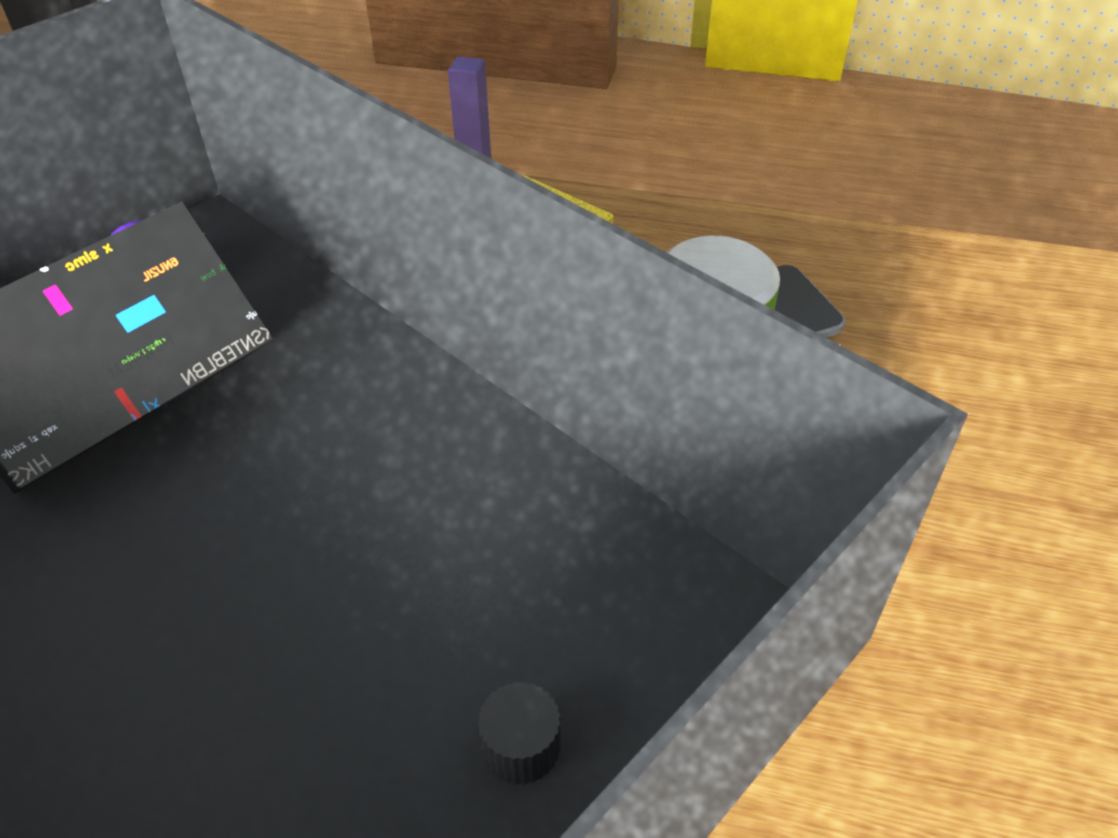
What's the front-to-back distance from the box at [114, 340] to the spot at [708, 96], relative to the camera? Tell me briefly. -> Around 2151 mm, I think.
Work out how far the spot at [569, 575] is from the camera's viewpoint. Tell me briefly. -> Close to 529 mm.
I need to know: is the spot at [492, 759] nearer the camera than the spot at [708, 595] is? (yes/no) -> yes
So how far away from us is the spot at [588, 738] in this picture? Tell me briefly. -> Close to 465 mm.
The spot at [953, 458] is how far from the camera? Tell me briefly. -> It's about 588 mm away.
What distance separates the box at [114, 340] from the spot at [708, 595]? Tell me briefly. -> Looks like 361 mm.
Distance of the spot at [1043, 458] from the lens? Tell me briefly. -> Around 587 mm.
